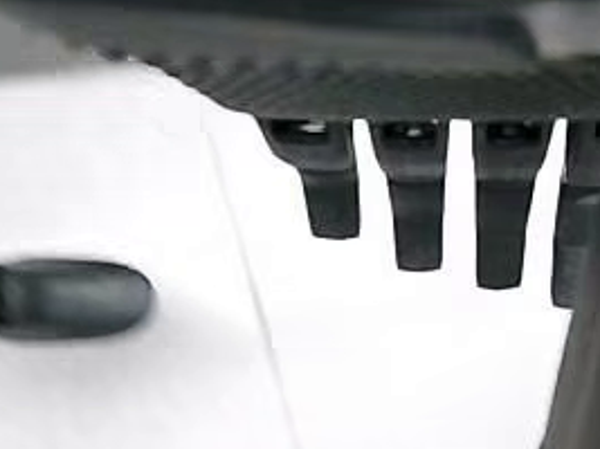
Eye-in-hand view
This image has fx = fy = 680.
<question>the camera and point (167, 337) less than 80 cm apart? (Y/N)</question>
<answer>Y</answer>
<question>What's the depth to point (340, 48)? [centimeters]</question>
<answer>6.4 cm</answer>
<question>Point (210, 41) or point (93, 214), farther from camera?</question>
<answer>point (93, 214)</answer>
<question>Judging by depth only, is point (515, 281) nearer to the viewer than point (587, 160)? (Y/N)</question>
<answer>N</answer>
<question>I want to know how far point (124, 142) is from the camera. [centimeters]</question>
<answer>58.2 cm</answer>
